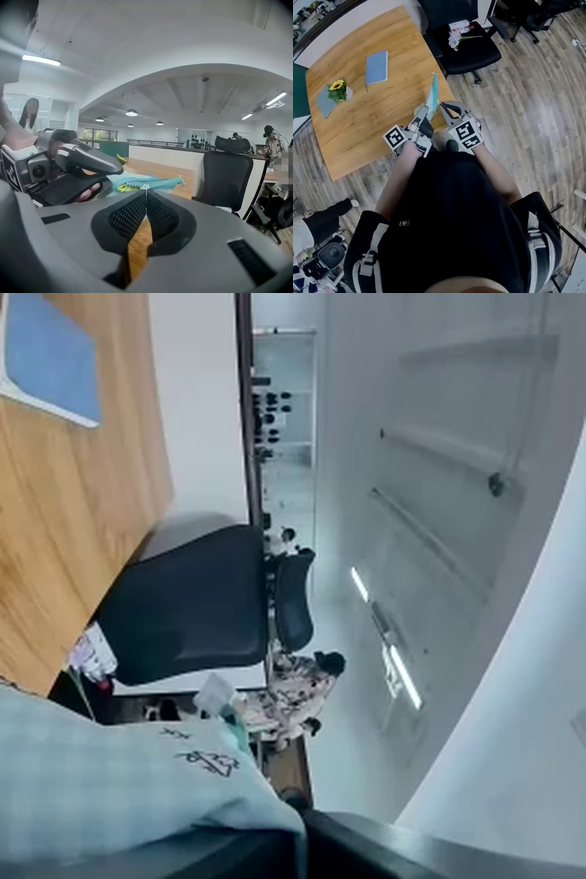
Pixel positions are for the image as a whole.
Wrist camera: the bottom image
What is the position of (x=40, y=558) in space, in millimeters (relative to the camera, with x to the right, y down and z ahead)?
(-292, -43, 330)

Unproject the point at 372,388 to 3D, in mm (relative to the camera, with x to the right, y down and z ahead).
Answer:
(1290, -3322, 5114)

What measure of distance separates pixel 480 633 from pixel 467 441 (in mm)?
2829

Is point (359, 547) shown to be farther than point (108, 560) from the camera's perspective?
Yes

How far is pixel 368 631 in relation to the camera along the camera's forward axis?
18.163ft

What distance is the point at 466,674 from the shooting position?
5.916ft

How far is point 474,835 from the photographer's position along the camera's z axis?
2.941m

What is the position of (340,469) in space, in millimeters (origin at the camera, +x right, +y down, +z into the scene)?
(855, -2161, 5933)

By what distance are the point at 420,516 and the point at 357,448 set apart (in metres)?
1.971

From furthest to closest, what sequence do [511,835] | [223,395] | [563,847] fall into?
[511,835] > [563,847] > [223,395]

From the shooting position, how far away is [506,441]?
283.3 centimetres

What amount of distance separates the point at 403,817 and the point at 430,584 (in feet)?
9.548

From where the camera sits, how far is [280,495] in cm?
636.7

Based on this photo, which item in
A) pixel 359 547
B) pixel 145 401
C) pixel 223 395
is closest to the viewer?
pixel 145 401

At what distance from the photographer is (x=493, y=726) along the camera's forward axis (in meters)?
1.953

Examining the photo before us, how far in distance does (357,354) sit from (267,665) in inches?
216.79

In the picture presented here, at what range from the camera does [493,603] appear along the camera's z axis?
1.560 meters

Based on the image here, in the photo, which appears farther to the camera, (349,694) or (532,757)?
(349,694)

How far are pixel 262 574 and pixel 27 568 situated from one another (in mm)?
731

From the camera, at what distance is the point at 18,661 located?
0.271 metres

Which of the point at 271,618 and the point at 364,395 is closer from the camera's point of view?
the point at 271,618

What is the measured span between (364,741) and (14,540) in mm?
5109

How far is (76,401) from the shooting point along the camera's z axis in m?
0.390
